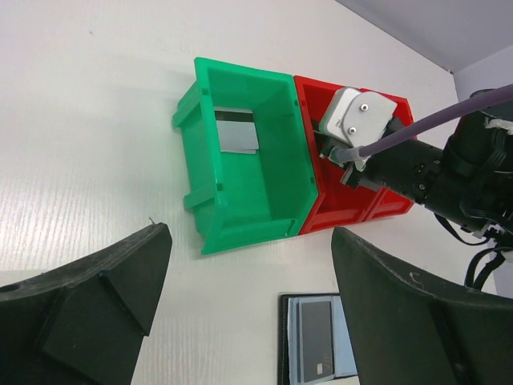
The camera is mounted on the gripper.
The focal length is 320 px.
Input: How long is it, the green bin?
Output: 18.4 centimeters
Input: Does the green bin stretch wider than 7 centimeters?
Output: yes
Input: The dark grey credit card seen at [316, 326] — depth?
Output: 37.8 centimeters
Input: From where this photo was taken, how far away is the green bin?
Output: 36.8 centimeters
